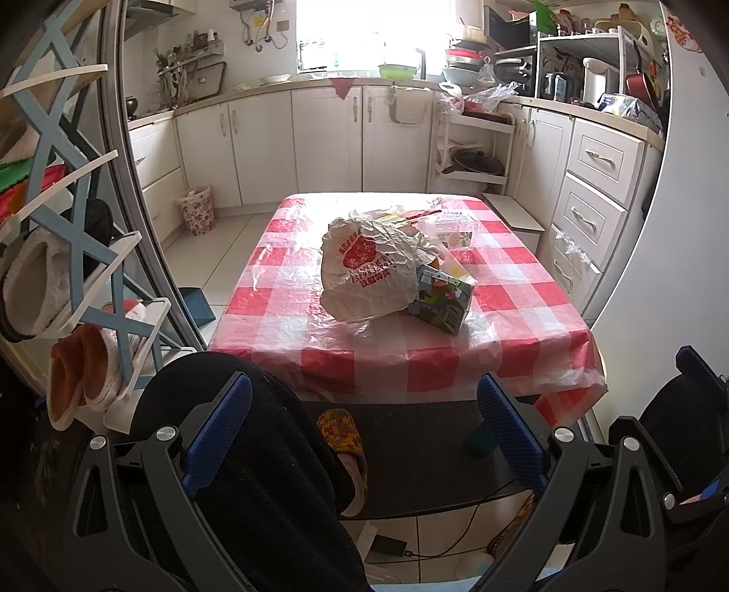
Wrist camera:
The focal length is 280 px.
the colourful drink carton span across (inches) = 2.4
distance from camera to the small patterned bin (inches) = 53.6
sensor-to-red-and-white checked cloth distance (inches) = 11.4
point-to-point distance the small patterned bin @ (196, 210)–the red-and-white checked cloth @ (510, 345) (inches) = 65.1
the colourful drink carton distance to camera (inches) = 11.8
